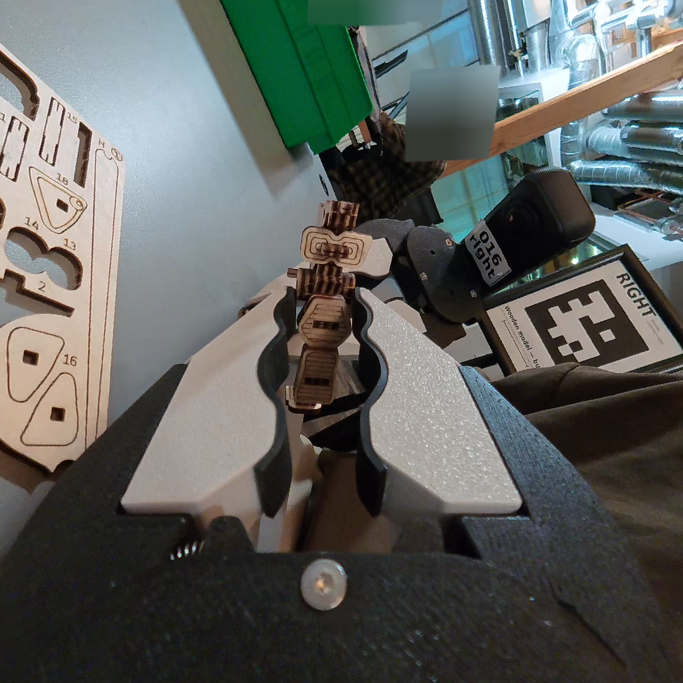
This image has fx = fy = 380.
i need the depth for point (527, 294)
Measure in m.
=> 0.771 m.
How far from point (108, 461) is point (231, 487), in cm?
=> 2.4 cm.
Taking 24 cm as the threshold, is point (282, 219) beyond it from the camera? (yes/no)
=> Yes.
